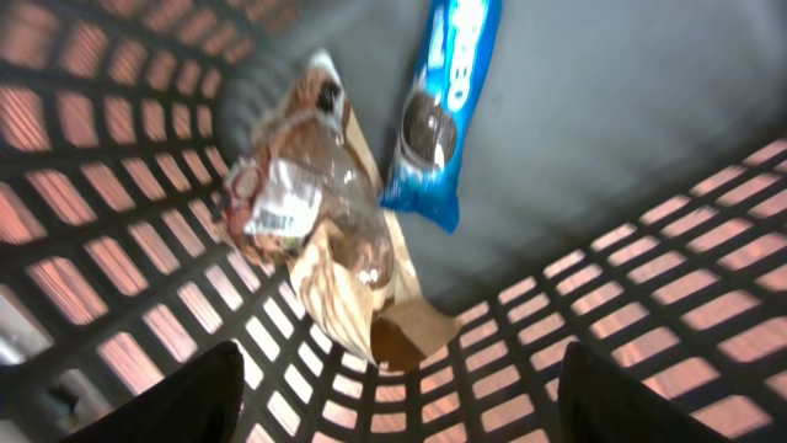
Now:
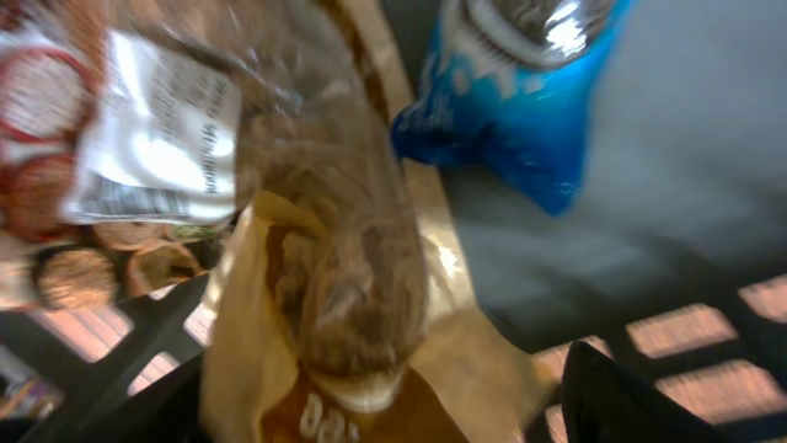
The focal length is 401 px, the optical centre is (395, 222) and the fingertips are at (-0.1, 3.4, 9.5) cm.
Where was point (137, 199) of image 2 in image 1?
[278, 221]
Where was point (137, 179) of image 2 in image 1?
[281, 211]
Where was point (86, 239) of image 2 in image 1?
[249, 241]
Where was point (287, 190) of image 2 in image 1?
[335, 219]
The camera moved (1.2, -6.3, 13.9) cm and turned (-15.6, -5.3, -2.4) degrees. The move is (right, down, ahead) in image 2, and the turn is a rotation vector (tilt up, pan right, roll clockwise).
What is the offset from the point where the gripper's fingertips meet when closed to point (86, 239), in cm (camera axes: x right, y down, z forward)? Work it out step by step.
Match in image 1: (249, 241)
Lens distortion: small
With the camera's turn undone = (249, 241) rotated by (15.6, 5.3, 2.4) degrees = (288, 126)
Parallax in x = 288 - 86 = 202 px
Pixels from centre = 288 - 395 = -107 px
Depth = (focal length * move right - pixels from centre * move ahead) / parallax = (401 * 1.2 - (-107) * 13.9) / 202 = (481.2 - (-1487.3)) / 202 = 1968.5 / 202 = 9.7 cm
Right of the camera = (x - centre x) * depth / focal length = (86 - 395) * 9.7 / 401 = -7.5 cm
Down from the camera = (y - centre y) * depth / focal length = (239 - 222) * 9.7 / 401 = 0.4 cm
Offset = (right, down, depth) - fingertips = (-7.5, 0.4, 9.7) - (-0.1, 3.4, 9.5) = (-7.4, -3.0, 0.2) cm
If I closed now, would that point be between the fingertips? no
